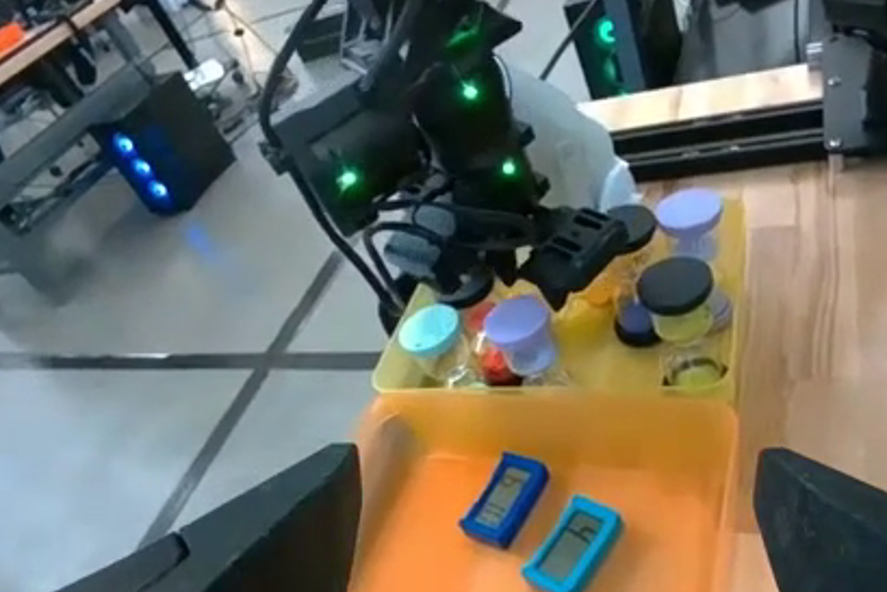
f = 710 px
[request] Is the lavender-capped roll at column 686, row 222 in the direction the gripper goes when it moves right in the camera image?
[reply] yes
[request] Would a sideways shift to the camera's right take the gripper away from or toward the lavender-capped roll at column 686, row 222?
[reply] toward
